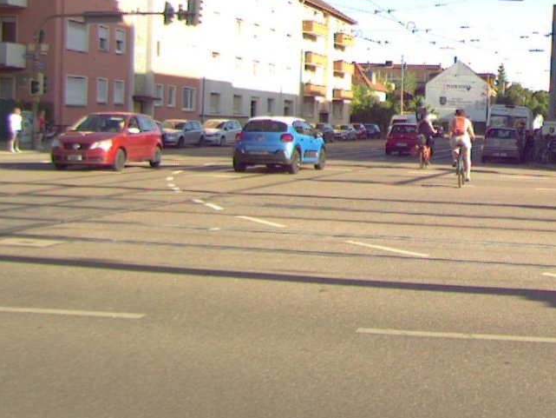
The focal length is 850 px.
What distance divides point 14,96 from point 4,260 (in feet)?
120

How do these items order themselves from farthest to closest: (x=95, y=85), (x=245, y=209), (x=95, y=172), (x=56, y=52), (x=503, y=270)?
(x=95, y=85) > (x=56, y=52) > (x=95, y=172) > (x=245, y=209) > (x=503, y=270)

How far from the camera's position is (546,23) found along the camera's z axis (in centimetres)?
3985

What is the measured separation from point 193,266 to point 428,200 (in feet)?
22.0

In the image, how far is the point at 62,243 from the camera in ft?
30.5

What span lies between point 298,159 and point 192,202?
11958 mm

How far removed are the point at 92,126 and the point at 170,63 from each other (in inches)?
1364

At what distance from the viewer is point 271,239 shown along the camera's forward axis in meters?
9.58

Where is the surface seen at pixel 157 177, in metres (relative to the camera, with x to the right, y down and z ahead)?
(-2.22, -0.61, 17.52)

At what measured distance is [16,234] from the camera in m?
9.82

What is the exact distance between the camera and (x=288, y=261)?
326 inches

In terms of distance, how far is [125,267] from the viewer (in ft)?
26.1

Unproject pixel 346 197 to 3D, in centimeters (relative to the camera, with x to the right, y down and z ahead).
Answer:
(111, -17, 1390)

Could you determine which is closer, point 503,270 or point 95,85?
point 503,270

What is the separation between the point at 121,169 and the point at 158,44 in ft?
121

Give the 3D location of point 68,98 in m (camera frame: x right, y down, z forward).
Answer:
(-10.37, -5.51, 46.99)

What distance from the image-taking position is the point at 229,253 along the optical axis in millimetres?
8693

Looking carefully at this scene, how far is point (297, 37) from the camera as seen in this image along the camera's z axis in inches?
2856

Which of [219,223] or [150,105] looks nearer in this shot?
[219,223]

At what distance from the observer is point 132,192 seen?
1460 centimetres

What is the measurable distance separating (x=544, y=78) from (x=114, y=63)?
24.3 metres

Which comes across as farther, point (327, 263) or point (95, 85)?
point (95, 85)

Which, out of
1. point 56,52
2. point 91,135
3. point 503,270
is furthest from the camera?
point 56,52
